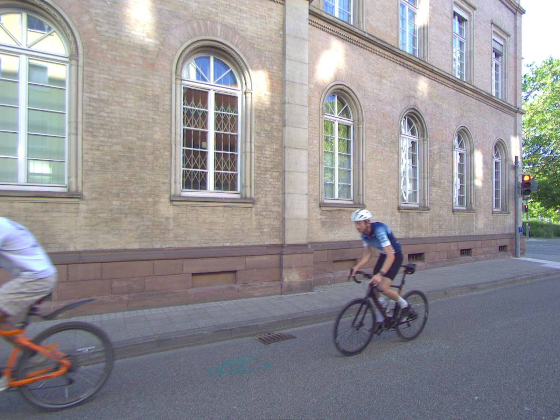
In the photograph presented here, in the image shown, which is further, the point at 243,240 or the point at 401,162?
the point at 401,162

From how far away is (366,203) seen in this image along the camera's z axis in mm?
8874

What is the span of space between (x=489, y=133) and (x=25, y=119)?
47.5ft

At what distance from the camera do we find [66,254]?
2.87 meters

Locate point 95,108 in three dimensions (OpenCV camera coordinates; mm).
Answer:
(-2911, -1536, 5490)

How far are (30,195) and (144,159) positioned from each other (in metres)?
1.66

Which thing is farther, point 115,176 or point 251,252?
point 251,252

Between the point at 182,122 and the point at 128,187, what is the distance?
1.63 metres

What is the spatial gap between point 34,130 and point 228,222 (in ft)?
10.9

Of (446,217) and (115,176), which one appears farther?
(446,217)

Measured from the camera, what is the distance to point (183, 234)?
6079 millimetres

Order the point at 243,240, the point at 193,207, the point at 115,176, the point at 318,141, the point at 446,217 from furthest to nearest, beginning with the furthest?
the point at 446,217 > the point at 318,141 > the point at 243,240 > the point at 193,207 > the point at 115,176

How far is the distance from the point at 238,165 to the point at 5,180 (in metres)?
3.64

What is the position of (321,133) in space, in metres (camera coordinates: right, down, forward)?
(0.95, -1.71, 7.97)

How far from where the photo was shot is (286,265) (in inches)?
267

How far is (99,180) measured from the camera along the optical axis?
5.48 metres

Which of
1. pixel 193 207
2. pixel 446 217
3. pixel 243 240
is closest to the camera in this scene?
pixel 193 207

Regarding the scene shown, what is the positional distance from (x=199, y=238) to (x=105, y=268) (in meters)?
1.55

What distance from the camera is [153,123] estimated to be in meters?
5.85

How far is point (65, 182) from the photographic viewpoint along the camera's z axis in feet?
17.5

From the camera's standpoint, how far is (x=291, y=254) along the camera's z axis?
6855 mm

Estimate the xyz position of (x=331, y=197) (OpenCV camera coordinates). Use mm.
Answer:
(1254, -279, 8382)

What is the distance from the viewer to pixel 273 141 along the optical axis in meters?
6.95
